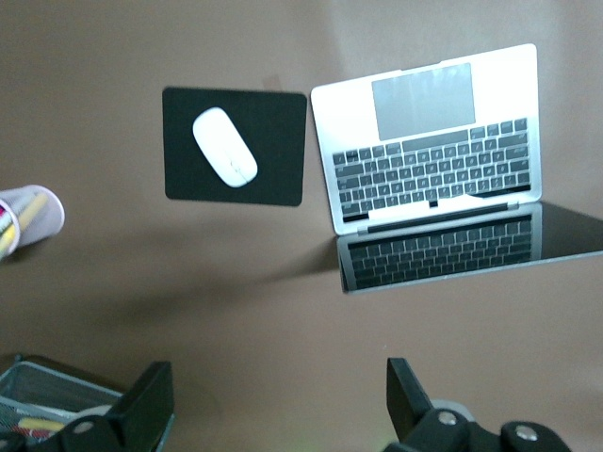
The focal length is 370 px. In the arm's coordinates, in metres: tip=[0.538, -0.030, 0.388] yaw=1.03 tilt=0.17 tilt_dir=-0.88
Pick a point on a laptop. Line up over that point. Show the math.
Laptop: pixel (434, 143)
Where the gripper would land: (312, 206)
Gap right in the picture ~ 0.172 m
Gap up in the picture ~ 0.090 m
Picture right, in the arm's axes = (cos(yaw), sin(yaw)) = (cos(1.03), sin(1.03)) = (0.515, 0.857)
Picture up, in the arm's axes = (-sin(yaw), cos(yaw)) = (-0.857, 0.515)
Move = gap right * picture right + gap up * picture up = 0.172 * (0.515, 0.857) + 0.090 * (-0.857, 0.515) = (0.011, 0.194) m
Goal = tip + move = (0.538, -0.030) + (0.011, 0.194) = (0.549, 0.164) m
Length of the move = sqrt(0.011**2 + 0.194**2) = 0.194 m
Lined up to begin with (within 0.02 m)? 0.194 >= 0.02, so no
